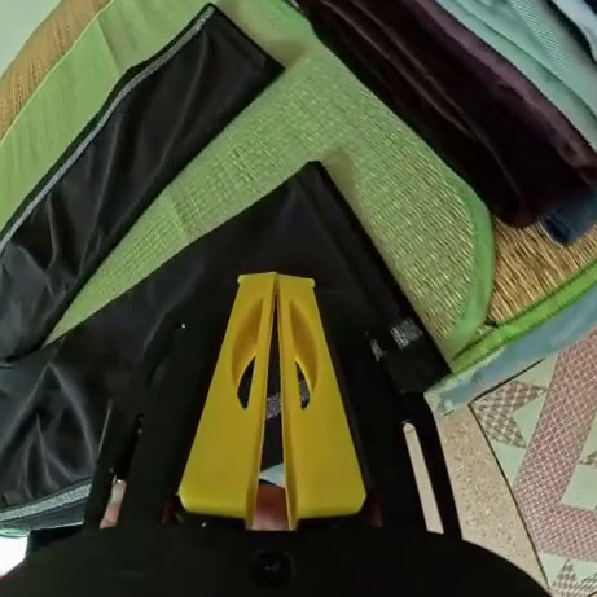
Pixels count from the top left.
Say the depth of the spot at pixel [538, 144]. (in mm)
128mm.

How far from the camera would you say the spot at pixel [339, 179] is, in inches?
8.9in.

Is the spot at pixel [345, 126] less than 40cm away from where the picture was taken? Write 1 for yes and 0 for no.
1

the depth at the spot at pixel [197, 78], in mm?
282mm.

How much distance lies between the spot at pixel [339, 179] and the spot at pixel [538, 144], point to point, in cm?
12.4cm.

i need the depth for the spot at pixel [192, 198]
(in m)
0.272m.

